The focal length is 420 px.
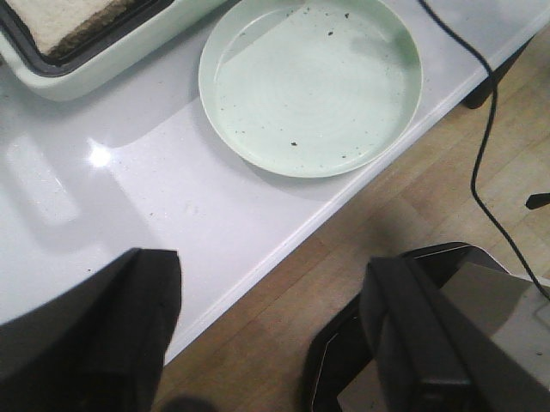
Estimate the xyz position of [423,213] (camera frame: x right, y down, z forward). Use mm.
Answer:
(392, 70, 1124)

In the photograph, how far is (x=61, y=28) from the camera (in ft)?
1.024

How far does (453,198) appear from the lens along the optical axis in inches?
44.58

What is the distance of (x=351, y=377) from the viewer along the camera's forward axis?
0.936 metres

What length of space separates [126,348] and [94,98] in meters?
0.341

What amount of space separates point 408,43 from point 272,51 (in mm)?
115

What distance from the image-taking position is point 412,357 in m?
0.077

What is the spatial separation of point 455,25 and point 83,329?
1.297 feet

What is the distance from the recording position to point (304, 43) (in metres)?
0.372

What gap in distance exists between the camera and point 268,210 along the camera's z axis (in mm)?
338

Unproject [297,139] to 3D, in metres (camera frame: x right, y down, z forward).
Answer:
(0.018, -0.039, 0.346)

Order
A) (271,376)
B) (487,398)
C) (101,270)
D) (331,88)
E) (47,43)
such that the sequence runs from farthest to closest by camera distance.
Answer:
1. (271,376)
2. (331,88)
3. (47,43)
4. (101,270)
5. (487,398)

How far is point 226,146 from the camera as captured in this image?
0.356 m

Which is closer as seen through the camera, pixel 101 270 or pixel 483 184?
pixel 101 270

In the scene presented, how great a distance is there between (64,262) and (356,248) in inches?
33.74

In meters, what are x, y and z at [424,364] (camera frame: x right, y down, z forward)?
(0.026, 0.031, 0.075)

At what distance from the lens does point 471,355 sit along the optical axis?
76 mm

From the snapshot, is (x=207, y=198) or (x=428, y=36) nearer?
(x=207, y=198)

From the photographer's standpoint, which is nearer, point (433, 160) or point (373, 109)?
point (373, 109)

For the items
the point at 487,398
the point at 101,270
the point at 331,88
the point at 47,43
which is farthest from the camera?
the point at 331,88

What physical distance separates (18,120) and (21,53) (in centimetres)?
7.9

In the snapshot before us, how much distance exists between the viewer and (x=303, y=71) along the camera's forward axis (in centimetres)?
36.4

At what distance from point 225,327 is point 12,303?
771mm
